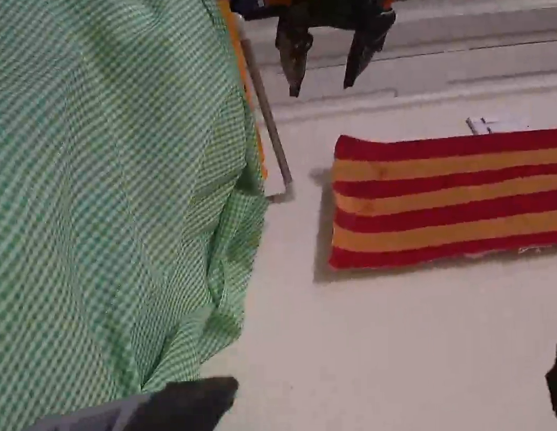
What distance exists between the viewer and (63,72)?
38.7 cm

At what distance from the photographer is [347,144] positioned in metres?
0.907

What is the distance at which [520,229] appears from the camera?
0.657m

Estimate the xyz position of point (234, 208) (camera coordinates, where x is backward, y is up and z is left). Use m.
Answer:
(-0.606, 0.010, 0.052)

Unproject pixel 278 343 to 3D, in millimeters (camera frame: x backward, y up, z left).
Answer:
(-599, -148, 5)

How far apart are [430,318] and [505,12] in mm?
1523

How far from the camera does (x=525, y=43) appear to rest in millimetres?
1714

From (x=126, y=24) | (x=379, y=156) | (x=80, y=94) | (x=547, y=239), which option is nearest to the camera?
(x=80, y=94)

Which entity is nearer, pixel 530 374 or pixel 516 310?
pixel 530 374

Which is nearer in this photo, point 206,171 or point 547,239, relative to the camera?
point 206,171

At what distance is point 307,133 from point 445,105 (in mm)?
302

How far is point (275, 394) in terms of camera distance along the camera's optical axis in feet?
1.759

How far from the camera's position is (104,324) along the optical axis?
0.355m

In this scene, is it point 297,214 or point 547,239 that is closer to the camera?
point 547,239

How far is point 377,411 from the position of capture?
0.485 meters

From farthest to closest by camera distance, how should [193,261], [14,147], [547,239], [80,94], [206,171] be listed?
1. [547,239]
2. [193,261]
3. [206,171]
4. [80,94]
5. [14,147]

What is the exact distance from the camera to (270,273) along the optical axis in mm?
719

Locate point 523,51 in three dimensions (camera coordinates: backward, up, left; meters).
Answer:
(-1.725, 0.611, -0.860)

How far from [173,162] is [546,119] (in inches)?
30.05

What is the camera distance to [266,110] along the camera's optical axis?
28.67 inches

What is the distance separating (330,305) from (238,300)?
11.9 centimetres

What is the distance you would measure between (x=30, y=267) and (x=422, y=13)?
5.957ft

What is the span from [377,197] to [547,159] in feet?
0.973
